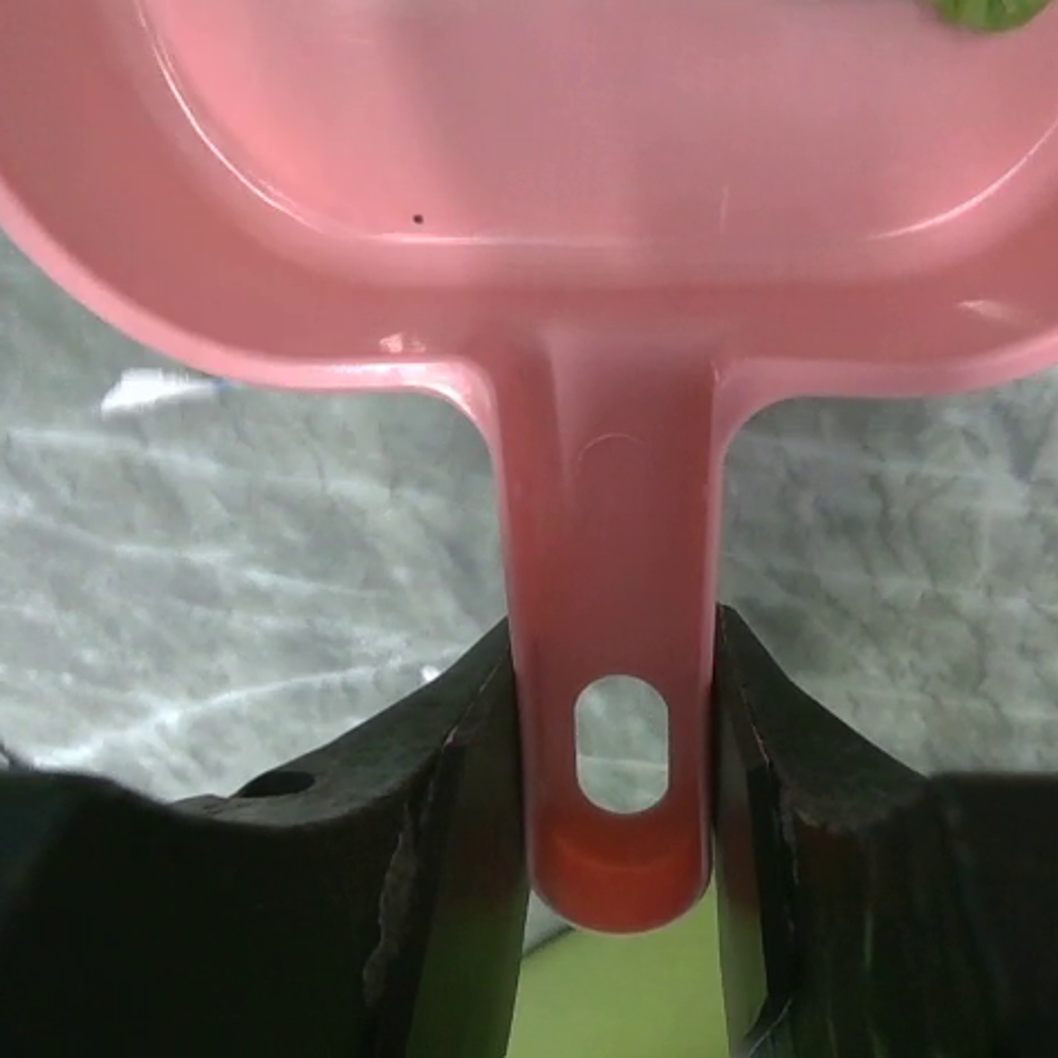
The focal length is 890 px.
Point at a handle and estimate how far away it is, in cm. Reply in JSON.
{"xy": [604, 424], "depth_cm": 10.6}
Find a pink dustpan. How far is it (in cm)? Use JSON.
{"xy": [613, 216], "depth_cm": 12.1}
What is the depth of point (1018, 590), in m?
0.176
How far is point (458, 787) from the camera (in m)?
0.081
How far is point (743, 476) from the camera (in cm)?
16.2
